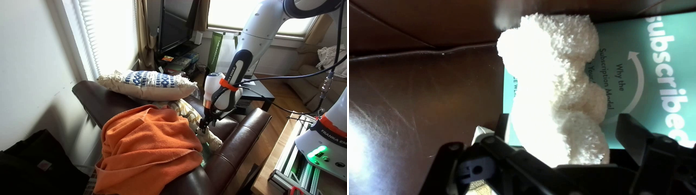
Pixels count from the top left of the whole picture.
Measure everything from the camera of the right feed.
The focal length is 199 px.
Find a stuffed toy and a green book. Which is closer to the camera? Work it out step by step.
Stuffed toy: pixel (555, 91), depth ≈ 18.0 cm
Green book: pixel (649, 86), depth ≈ 22.3 cm
Compare the depths: 18.0 < 22.3
Closer: stuffed toy
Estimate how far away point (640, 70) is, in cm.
22.9
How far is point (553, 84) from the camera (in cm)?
18.1
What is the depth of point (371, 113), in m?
0.287
